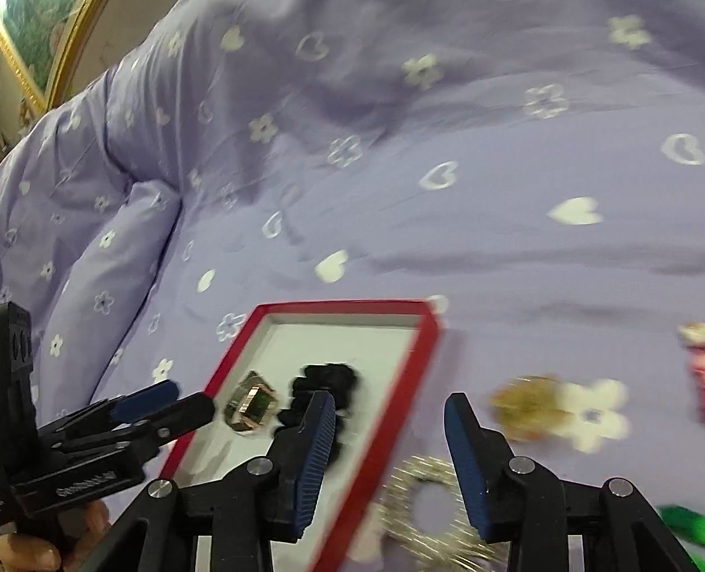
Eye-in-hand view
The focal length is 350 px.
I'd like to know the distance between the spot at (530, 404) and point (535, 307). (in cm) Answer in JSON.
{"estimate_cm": 7.5}
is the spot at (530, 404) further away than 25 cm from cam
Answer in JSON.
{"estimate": false}
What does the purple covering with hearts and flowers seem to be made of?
Soft fabric
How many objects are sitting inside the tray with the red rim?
There are two objects inside the tray.
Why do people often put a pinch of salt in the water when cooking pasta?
Salt in the water seasons the pasta as it cooks, giving it more flavor.
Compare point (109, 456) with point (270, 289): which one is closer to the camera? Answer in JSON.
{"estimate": "point (109, 456)"}
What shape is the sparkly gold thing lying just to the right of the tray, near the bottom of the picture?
A ring with an open middle
